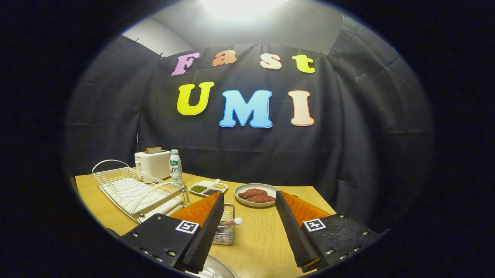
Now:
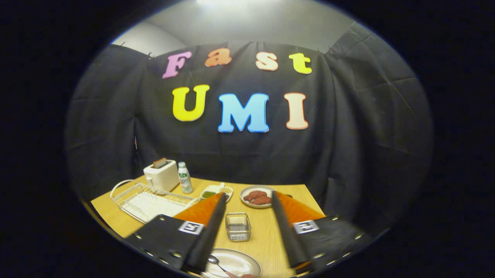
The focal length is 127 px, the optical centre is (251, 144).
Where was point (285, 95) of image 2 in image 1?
[289, 93]
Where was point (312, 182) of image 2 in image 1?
[321, 186]
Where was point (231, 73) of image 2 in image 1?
[236, 72]
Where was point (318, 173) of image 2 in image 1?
[328, 176]
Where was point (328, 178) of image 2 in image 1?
[338, 181]
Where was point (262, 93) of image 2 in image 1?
[266, 89]
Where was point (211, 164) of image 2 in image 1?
[209, 161]
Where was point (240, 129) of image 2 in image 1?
[242, 124]
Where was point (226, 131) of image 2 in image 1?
[227, 126]
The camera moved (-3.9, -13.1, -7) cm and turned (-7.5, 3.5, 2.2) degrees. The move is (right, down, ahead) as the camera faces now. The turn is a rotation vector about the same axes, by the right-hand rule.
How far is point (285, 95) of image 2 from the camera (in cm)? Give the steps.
Match in image 1: (289, 93)
Lens distortion: too large to triangulate
Depth by eye: about 81.8 cm
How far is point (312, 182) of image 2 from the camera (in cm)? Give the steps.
Match in image 1: (321, 186)
Lens distortion: too large to triangulate
Depth by eye: about 88.2 cm
